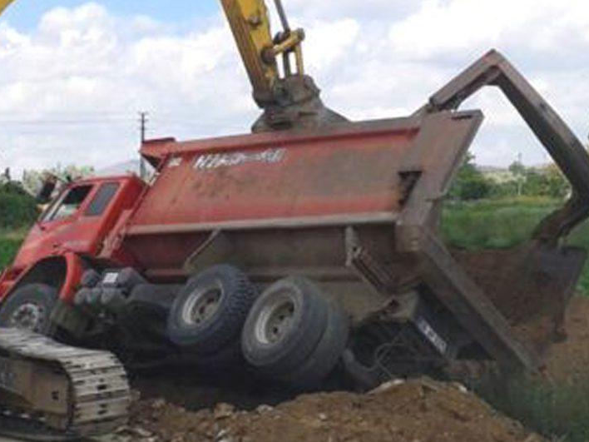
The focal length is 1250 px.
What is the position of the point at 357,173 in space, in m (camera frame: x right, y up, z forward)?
(0.54, 0.41, 10.72)

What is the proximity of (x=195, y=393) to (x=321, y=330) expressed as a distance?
2522 mm

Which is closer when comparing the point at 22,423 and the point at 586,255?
the point at 22,423

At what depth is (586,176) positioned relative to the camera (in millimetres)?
11568

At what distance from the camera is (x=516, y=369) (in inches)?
422

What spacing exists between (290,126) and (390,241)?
2.12 meters

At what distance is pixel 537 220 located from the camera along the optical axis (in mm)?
13136

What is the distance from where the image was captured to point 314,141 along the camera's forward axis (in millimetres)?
11356

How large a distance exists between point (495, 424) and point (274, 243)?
313 centimetres

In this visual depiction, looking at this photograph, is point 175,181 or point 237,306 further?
point 175,181

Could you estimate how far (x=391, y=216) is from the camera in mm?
10115

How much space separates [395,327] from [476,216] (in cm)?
709

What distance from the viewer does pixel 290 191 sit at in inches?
439

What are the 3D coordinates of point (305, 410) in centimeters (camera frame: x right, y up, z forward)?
(8, -137, 899)

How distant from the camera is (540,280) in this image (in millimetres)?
12032

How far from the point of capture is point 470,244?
13.8m

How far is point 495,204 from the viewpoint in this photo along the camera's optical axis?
44652 mm

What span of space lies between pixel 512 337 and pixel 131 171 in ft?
15.9

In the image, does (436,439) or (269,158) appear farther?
(269,158)

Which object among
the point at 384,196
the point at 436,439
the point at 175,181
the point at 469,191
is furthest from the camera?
the point at 469,191

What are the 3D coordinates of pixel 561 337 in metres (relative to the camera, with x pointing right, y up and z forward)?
(2.50, -1.09, 11.75)

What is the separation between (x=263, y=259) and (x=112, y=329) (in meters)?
2.03

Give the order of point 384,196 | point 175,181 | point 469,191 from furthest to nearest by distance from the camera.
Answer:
point 469,191
point 175,181
point 384,196
